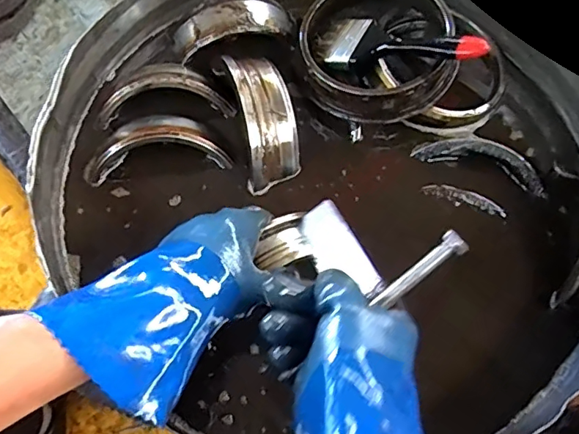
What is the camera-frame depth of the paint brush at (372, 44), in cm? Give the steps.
Opposite edges: (316, 46), (490, 46)
Real size parallel to the image plane ≈ 18.5 cm
Size in the image = 490 - 316 = 174 px
Focal length ≈ 510 px
Depth = focal length × real size / size in the image = 510 × 18.5 / 174 = 54.2 cm
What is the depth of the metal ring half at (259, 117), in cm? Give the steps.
Opposite edges: (231, 57), (259, 195)
Real size parallel to the image plane ≈ 14.9 cm
Size in the image = √((259 - 231)² + (195 - 57)²) = 141 px
Depth = focal length × real size / size in the image = 510 × 14.9 / 141 = 53.9 cm
